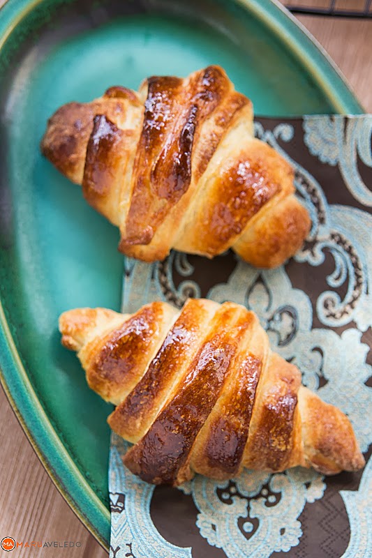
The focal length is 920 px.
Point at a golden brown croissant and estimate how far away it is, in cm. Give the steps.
Pixel: (204, 393)
Edge pixels: (59, 326), (363, 462)
Size in pixels = √((363 − 59)² + (462 − 326)²) = 333 px
Real size ≈ 12.8 cm
Depth = focal length × real size ÷ size in pixels = 920 × 12.8 ÷ 333 = 35.4 cm
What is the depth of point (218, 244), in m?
0.37
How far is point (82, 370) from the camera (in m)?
0.38
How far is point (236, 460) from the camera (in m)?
0.35
